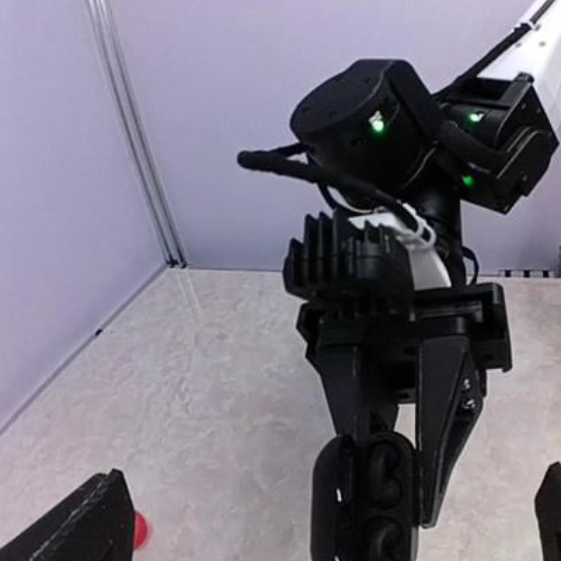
I want to touch the case at pixel <368, 516>. How should I move, in my own frame in cm? Digits only. Use signs: + is right and up and forward. 1.5, -8.3, 5.2
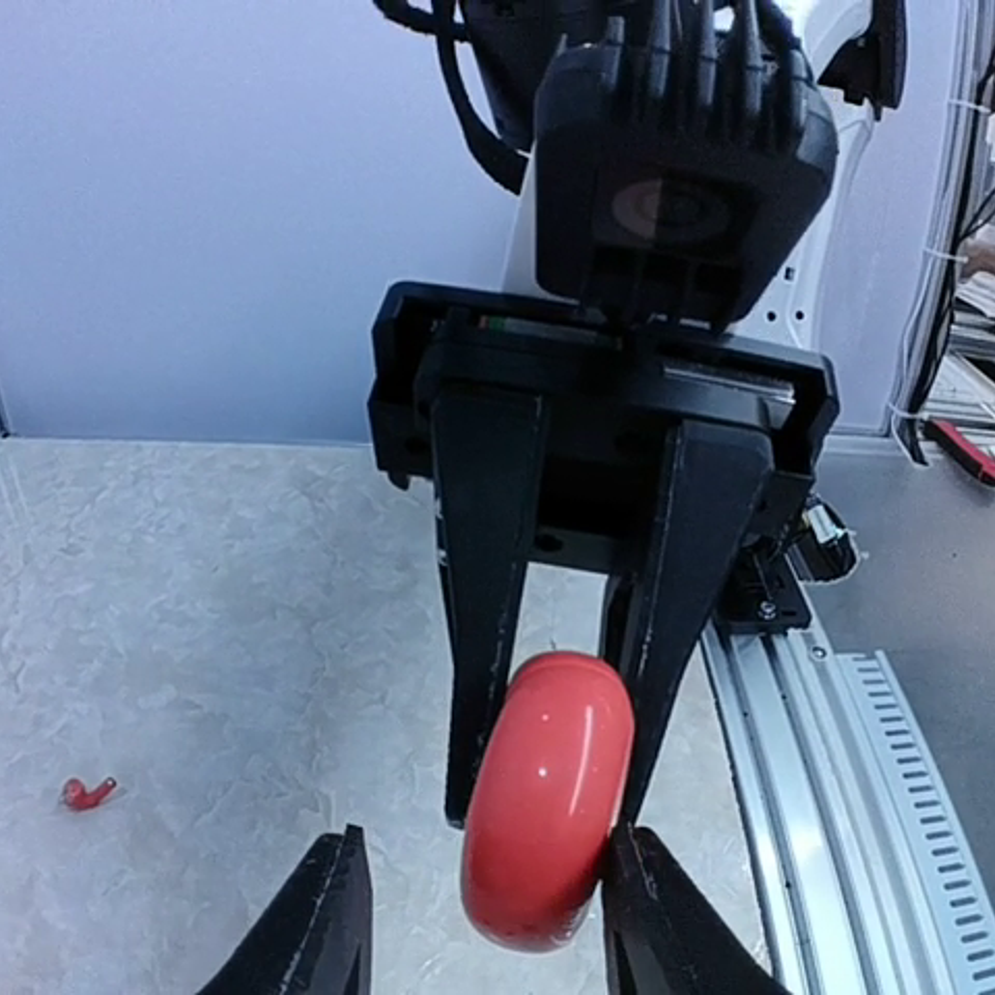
I want to touch the red case at pixel <544, 830>. How should I move, in my own frame in cm? Digits only. Positive means right and up and forward. 0.8, 0.9, -0.2
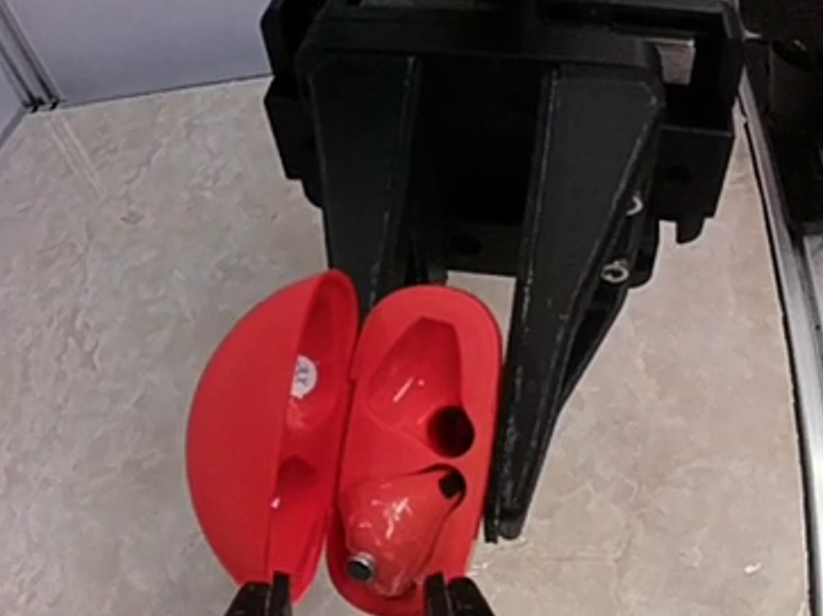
I want to touch the red charging case at pixel <414, 371>. How should I move, in my own frame in cm? Digits only. Positive means right and up and forward. 0.9, 1.6, 3.1
